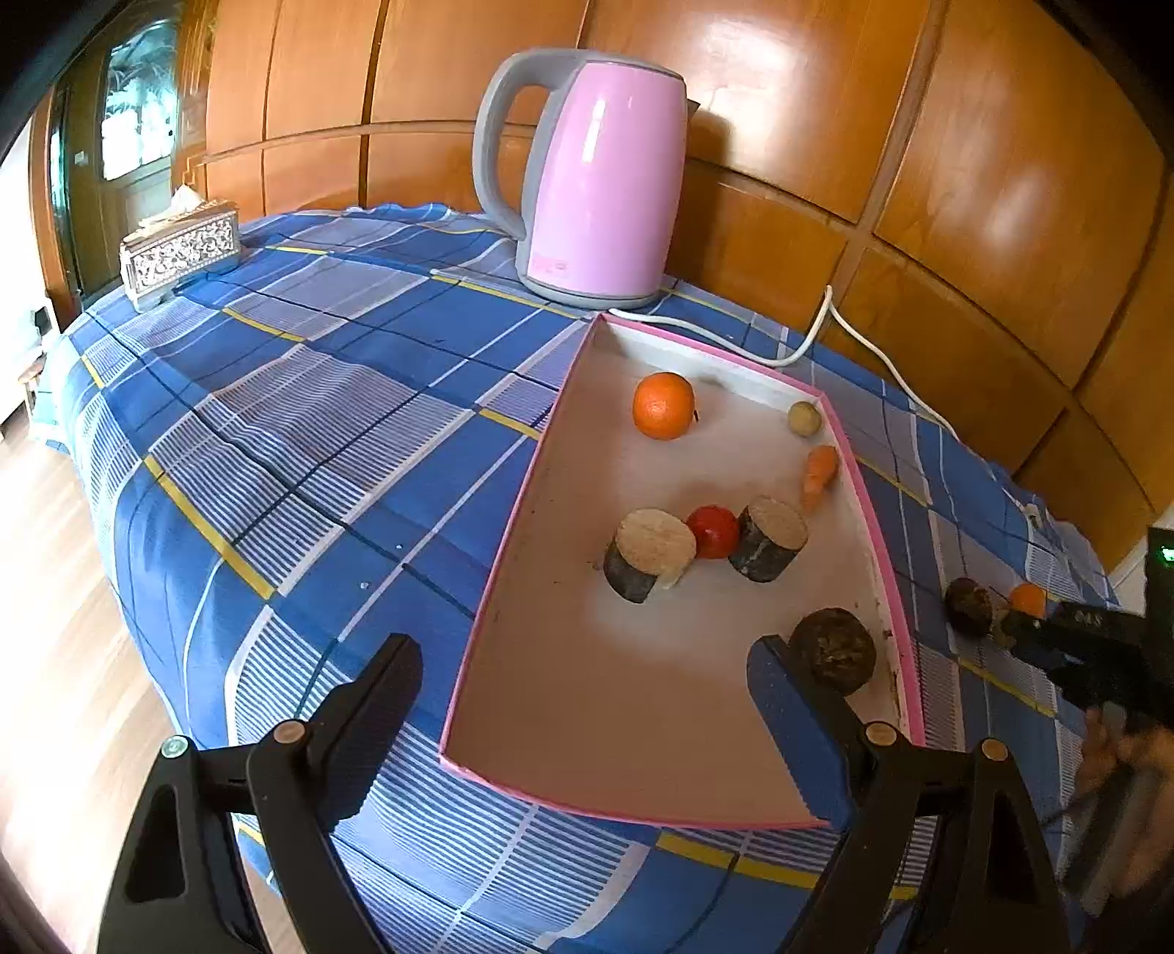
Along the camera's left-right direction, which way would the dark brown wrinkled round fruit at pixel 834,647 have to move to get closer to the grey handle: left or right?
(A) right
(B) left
(B) left
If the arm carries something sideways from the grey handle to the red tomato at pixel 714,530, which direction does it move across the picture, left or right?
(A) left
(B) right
(B) right
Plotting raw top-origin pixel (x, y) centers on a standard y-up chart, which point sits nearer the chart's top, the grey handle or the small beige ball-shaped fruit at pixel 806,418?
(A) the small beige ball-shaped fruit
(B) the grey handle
(A) the small beige ball-shaped fruit
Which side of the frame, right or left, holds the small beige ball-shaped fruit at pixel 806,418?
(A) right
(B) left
(A) right
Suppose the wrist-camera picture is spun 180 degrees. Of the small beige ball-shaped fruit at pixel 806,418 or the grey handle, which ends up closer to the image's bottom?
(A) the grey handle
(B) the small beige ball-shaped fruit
(A) the grey handle
